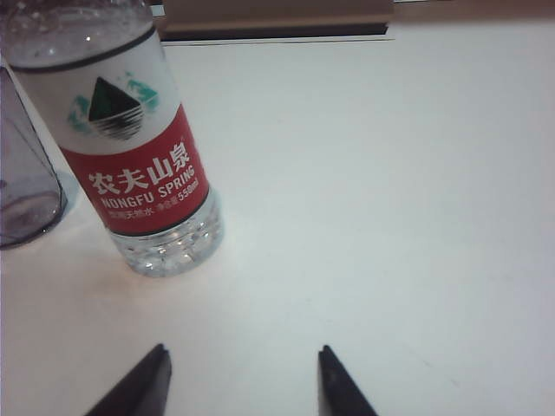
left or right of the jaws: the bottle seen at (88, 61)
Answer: left
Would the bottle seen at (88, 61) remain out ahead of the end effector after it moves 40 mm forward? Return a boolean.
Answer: true
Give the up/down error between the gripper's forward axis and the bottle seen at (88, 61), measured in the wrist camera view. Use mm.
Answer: 50 up
